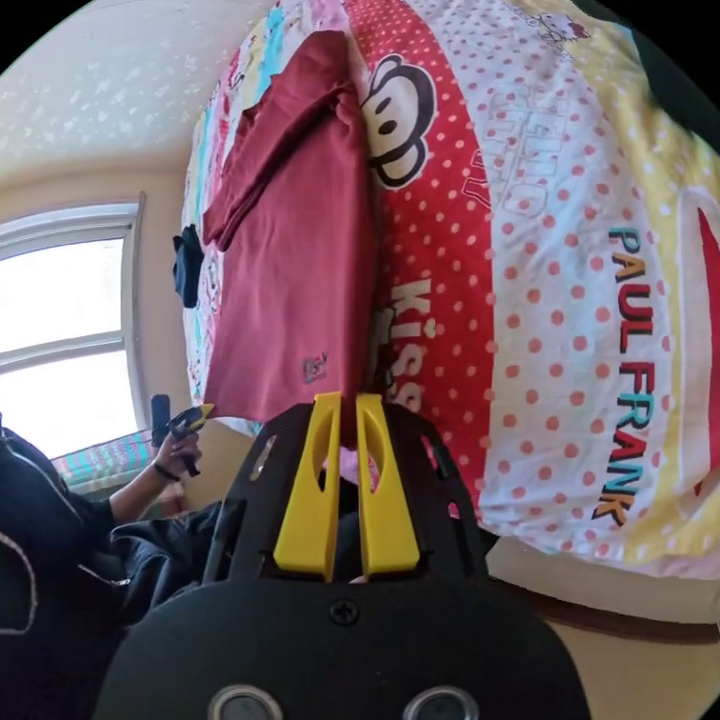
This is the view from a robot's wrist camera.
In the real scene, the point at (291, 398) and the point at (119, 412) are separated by 1770 mm, point to point.
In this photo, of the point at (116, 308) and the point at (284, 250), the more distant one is the point at (116, 308).
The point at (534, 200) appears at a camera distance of 130 mm.
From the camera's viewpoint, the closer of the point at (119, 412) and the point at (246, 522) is the point at (246, 522).
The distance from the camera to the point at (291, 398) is 307 mm.
